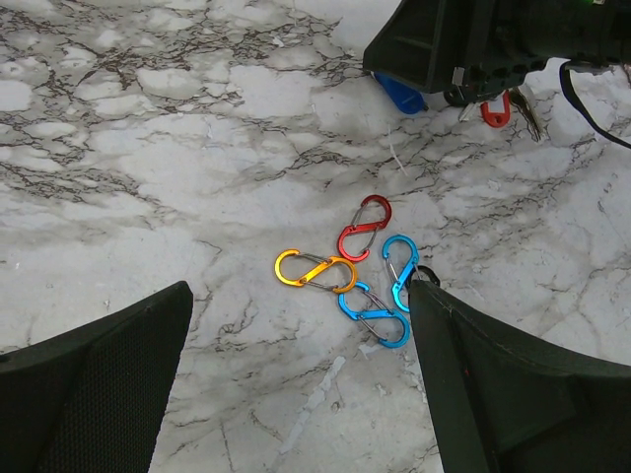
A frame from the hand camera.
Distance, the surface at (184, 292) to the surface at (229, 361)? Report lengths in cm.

Approximately 9.3 centimeters.

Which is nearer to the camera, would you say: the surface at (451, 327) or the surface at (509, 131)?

The surface at (451, 327) sits closer.

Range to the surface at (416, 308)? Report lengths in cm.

Somewhere near 14.0 centimeters.

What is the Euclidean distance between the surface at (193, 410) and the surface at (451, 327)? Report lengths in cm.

Best guess: 16.4 centimeters.

